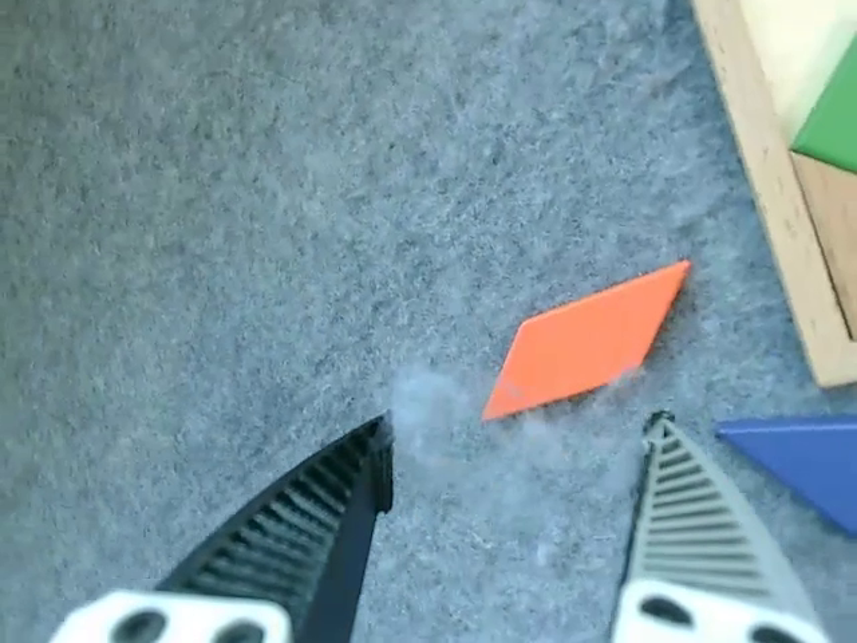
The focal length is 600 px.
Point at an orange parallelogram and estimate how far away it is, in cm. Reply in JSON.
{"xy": [589, 338], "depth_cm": 17.0}
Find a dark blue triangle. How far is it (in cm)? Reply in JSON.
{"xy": [804, 462], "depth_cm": 15.2}
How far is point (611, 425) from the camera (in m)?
0.179
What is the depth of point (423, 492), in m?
0.209
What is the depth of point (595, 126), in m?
0.170
